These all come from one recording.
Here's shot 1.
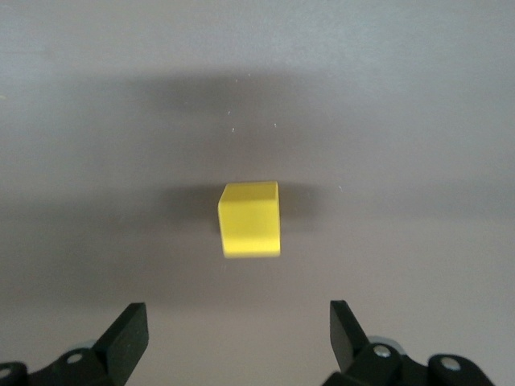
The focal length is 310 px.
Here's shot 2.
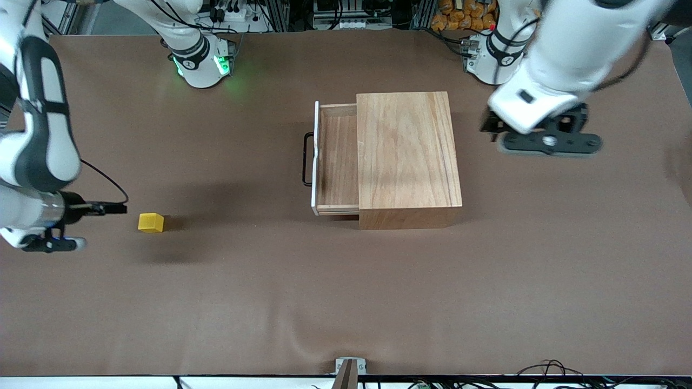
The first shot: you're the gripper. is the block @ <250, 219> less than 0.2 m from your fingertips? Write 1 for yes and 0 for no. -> 1
